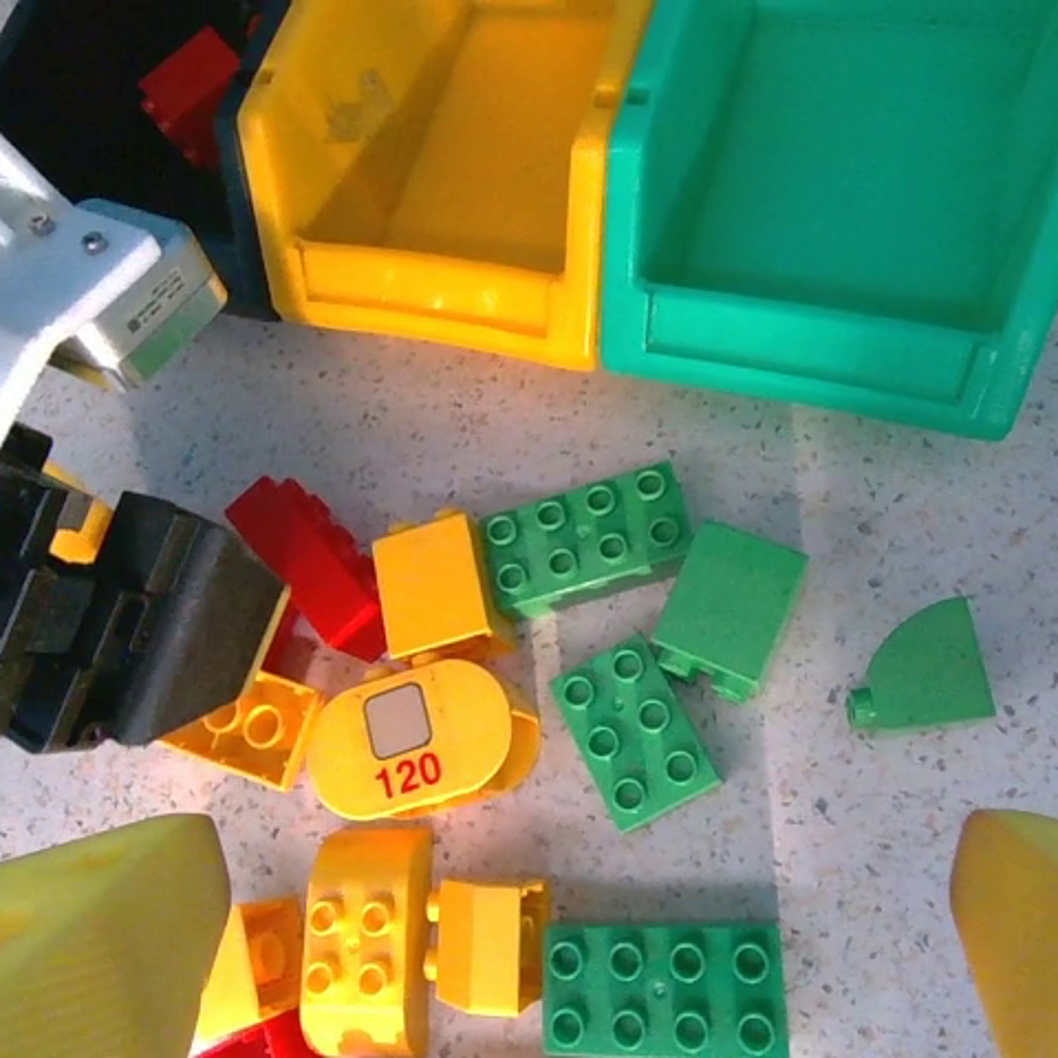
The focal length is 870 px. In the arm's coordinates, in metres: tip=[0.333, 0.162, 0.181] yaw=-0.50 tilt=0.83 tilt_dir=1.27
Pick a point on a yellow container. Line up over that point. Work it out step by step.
Yellow container: pixel (426, 137)
Going straight down, the gripper lands at: (711, 856)
Offset right in the picture ≈ -0.097 m
Offset up in the picture ≈ 0.274 m
Picture right, in the arm's axes = (cos(yaw), sin(yaw)) = (cos(-0.50), sin(-0.50)) = (0.878, -0.479)
Picture up, in the arm's axes = (-sin(yaw), cos(yaw)) = (0.479, 0.878)
Move = offset right * picture right + offset up * picture up = -0.097 * (0.878, -0.479) + 0.274 * (0.479, 0.878) = (0.046, 0.287) m
Target = tip + move = (0.333, 0.162) + (0.046, 0.287) = (0.379, 0.449) m
Length of the move = sqrt(0.046^2 + 0.287^2) = 0.291 m
Lined up to begin with (within 0.02 m)? 0.291 >= 0.02, so no
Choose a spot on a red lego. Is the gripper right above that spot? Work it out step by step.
Red lego: pixel (285, 523)
Going straight down, the gripper lands at: (711, 856)
Offset right in the picture ≈ -0.129 m
Offset up in the picture ≈ 0.102 m
Picture right, in the arm's axes = (cos(yaw), sin(yaw)) = (cos(-0.50), sin(-0.50)) = (0.878, -0.479)
Picture up, in the arm's axes = (-sin(yaw), cos(yaw)) = (0.479, 0.878)
Move = offset right * picture right + offset up * picture up = -0.129 * (0.878, -0.479) + 0.102 * (0.479, 0.878) = (-0.064, 0.151) m
Target = tip + move = (0.333, 0.162) + (-0.064, 0.151) = (0.269, 0.313) m
Length of the move = sqrt((-0.064)^2 + 0.151^2) = 0.164 m
Lined up (within 0.02 m)? 0.164 >= 0.02, so no
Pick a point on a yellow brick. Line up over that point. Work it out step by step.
Yellow brick: pixel (373, 876)
Going straight down, the gripper lands at: (711, 856)
Offset right in the picture ≈ -0.096 m
Offset up in the picture ≈ -0.005 m
Picture right, in the arm's axes = (cos(yaw), sin(yaw)) = (cos(-0.50), sin(-0.50)) = (0.878, -0.479)
Picture up, in the arm's axes = (-sin(yaw), cos(yaw)) = (0.479, 0.878)
Move = offset right * picture right + offset up * picture up = -0.096 * (0.878, -0.479) + (-0.005) * (0.479, 0.878) = (-0.087, 0.042) m
Target = tip + move = (0.333, 0.162) + (-0.087, 0.042) = (0.246, 0.204) m
Length of the move = sqrt((-0.087)^2 + 0.042^2) = 0.097 m
Lined up to begin with (within 0.02 m)? 0.097 >= 0.02, so no
